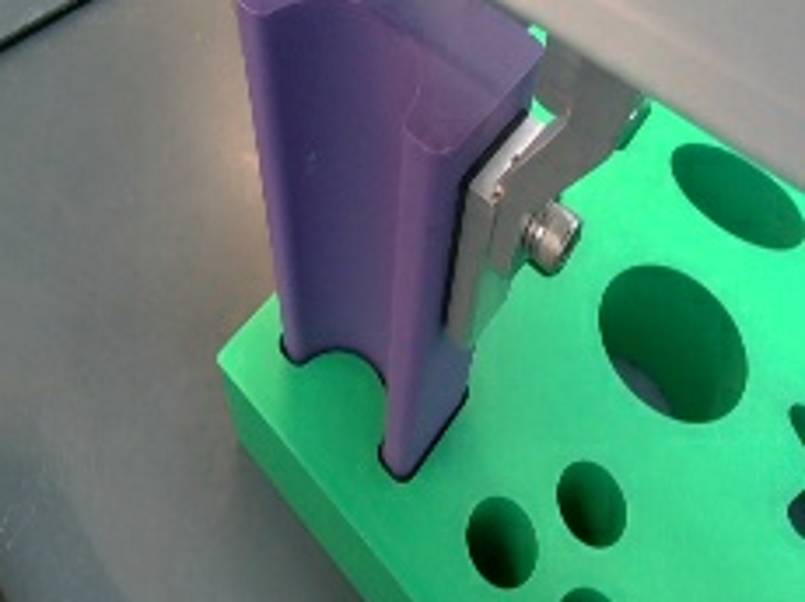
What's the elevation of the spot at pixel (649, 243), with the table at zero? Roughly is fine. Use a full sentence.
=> Measured up from the table, the spot at pixel (649, 243) is at 5 centimeters.
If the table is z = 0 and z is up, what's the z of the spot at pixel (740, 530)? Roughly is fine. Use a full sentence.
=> The spot at pixel (740, 530) is 5 centimeters above the table.
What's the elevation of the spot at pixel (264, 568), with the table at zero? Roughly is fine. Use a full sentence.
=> Measured up from the table, the spot at pixel (264, 568) is at 0 centimeters.
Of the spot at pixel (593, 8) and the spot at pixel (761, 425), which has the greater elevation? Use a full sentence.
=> Of the spot at pixel (593, 8) and the spot at pixel (761, 425), the spot at pixel (593, 8) is higher.
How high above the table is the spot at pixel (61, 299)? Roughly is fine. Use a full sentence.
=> Measured up from the table, the spot at pixel (61, 299) is at 0 centimeters.
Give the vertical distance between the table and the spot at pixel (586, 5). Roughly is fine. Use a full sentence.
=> Measured up from the table, the spot at pixel (586, 5) is at 17 centimeters.
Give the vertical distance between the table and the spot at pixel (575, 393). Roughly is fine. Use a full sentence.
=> The spot at pixel (575, 393) is 5 centimeters above the table.
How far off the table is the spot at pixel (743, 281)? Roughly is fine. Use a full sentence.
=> The spot at pixel (743, 281) is 5 centimeters above the table.
